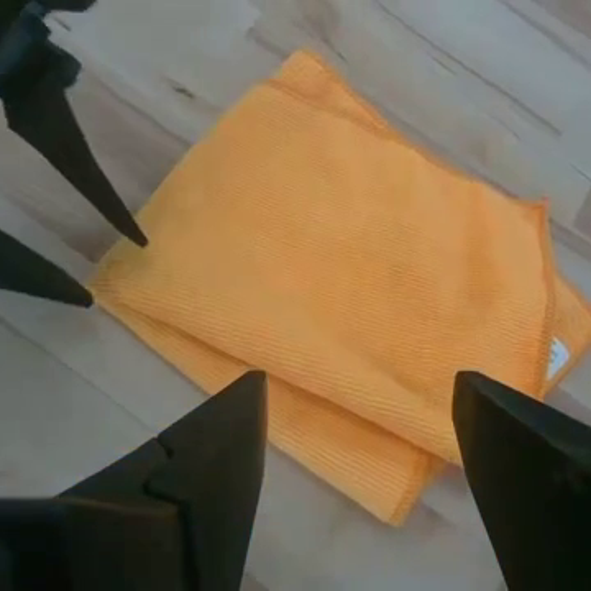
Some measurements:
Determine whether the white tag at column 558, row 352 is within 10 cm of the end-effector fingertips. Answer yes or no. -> no
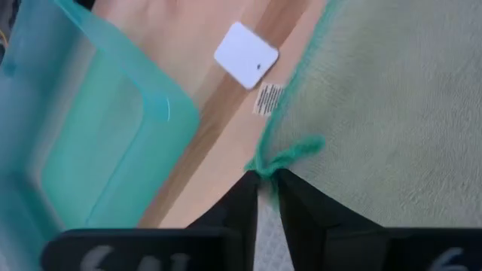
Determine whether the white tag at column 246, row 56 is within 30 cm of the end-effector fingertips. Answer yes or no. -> yes
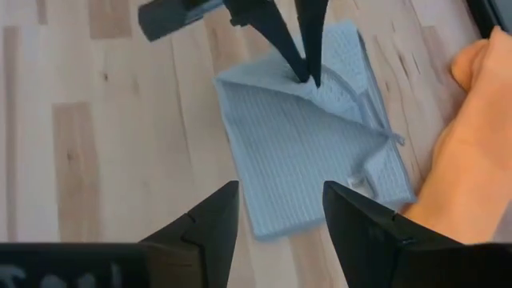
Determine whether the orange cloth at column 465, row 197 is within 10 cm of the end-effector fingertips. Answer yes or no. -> no
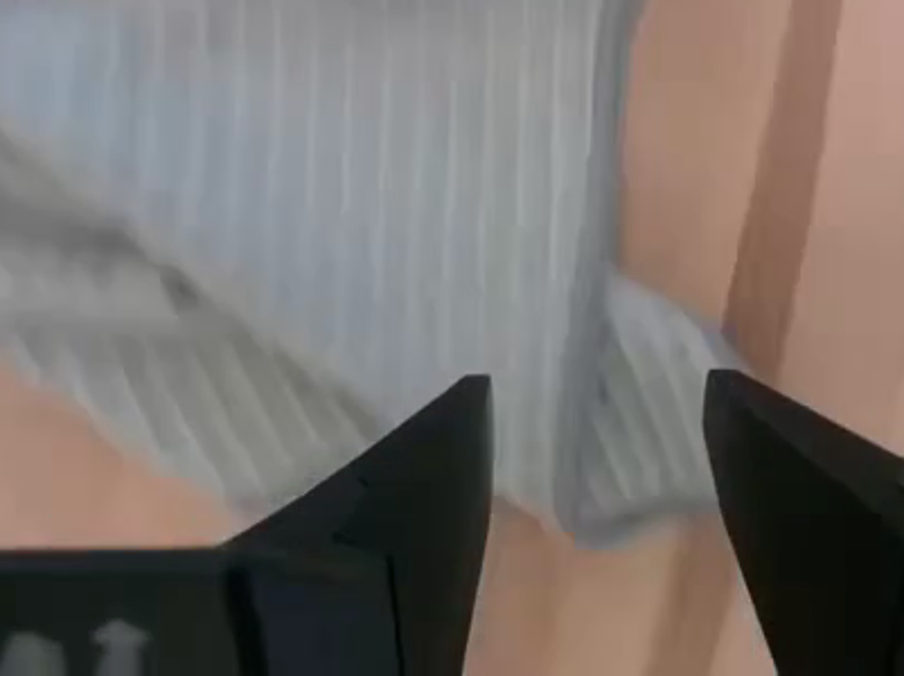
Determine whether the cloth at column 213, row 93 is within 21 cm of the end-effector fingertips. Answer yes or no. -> yes
